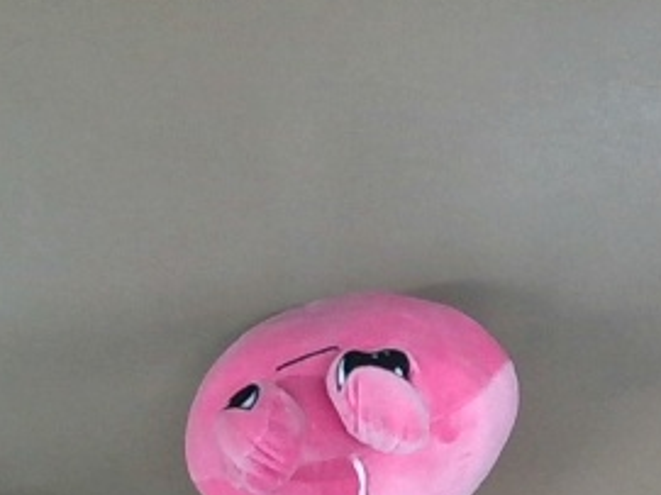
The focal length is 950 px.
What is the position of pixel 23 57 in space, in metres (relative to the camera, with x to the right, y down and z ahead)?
(-0.190, -0.119, 0.648)

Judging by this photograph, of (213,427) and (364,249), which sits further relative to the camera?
(364,249)

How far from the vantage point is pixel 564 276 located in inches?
23.38

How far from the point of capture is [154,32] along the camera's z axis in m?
0.633

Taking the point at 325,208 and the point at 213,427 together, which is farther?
the point at 325,208

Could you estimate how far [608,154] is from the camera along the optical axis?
0.585 meters

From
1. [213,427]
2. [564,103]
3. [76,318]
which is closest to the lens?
[213,427]

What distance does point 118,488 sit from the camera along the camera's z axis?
651 mm

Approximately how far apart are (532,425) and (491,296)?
0.089m

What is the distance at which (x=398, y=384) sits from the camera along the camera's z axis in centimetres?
42.7

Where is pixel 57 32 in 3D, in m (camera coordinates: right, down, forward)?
(-0.168, -0.134, 0.644)

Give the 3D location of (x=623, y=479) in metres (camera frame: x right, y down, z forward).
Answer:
(0.191, 0.153, 0.592)

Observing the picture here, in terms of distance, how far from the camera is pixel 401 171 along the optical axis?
609 mm

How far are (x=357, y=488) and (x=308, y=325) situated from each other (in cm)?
9.0

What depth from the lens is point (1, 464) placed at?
0.663 metres

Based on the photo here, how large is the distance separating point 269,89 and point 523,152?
6.52 inches

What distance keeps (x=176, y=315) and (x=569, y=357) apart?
256 millimetres

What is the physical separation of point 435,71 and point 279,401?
0.836 feet

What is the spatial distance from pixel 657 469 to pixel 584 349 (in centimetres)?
9.4

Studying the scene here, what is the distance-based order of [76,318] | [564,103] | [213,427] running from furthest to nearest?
1. [76,318]
2. [564,103]
3. [213,427]

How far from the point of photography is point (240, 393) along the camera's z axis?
462mm

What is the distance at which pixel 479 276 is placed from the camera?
0.603 metres
